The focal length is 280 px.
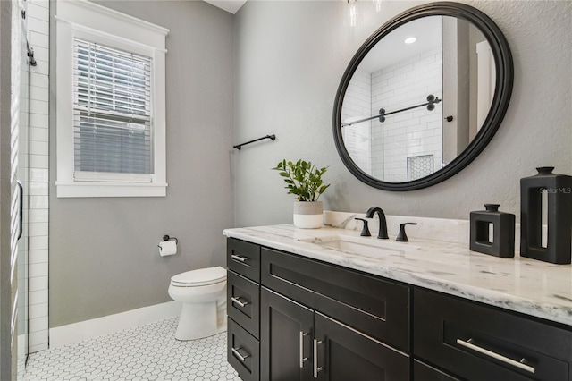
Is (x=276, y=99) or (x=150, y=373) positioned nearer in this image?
(x=150, y=373)

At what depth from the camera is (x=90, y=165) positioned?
83.6 inches

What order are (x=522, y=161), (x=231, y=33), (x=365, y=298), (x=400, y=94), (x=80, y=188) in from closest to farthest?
(x=365, y=298)
(x=522, y=161)
(x=400, y=94)
(x=80, y=188)
(x=231, y=33)

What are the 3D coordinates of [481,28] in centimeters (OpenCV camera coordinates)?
(81, -67, 114)

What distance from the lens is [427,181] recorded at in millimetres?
1312

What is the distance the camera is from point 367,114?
160 cm

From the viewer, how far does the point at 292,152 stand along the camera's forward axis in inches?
83.7

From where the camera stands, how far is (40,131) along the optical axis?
192 cm

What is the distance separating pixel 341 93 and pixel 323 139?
1.04 ft

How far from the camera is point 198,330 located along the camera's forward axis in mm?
2080

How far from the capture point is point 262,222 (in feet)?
7.94

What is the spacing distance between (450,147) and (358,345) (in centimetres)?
93

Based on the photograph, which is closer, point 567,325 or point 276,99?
point 567,325

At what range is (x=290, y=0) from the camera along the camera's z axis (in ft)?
6.95

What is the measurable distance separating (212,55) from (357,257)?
2.54m

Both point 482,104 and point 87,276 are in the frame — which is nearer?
point 482,104

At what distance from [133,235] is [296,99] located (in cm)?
172

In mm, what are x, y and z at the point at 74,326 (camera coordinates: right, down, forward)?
(-1556, 1003, 2039)

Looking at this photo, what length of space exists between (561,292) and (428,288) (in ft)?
0.83

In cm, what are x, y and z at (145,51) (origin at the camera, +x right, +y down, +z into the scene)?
(-120, -118, 236)

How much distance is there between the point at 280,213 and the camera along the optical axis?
222 cm

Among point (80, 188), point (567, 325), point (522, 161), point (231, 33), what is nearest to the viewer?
point (567, 325)

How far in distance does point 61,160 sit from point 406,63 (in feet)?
7.67
